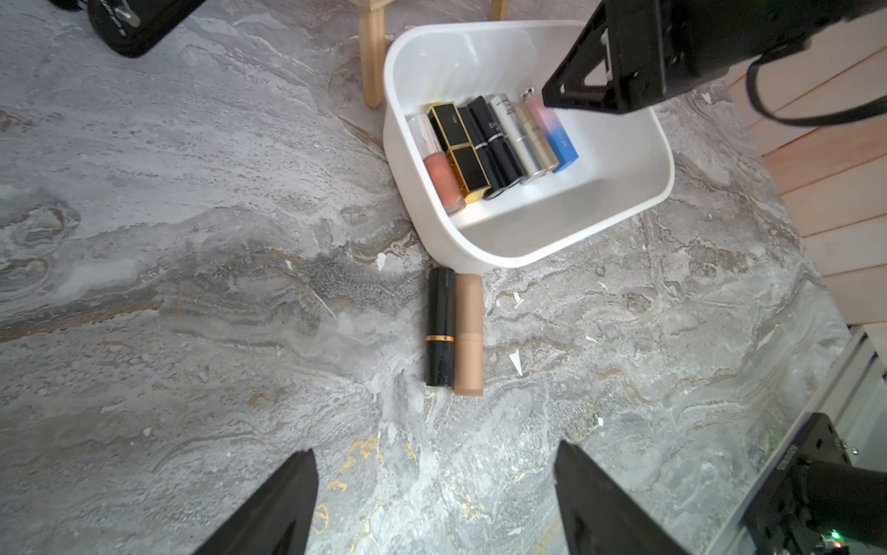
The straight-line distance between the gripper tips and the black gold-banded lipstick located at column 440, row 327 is 12.1 centimetres.
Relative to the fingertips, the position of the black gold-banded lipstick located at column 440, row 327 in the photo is higher.
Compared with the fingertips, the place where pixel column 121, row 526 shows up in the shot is lower.
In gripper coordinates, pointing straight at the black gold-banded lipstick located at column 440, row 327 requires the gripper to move down.
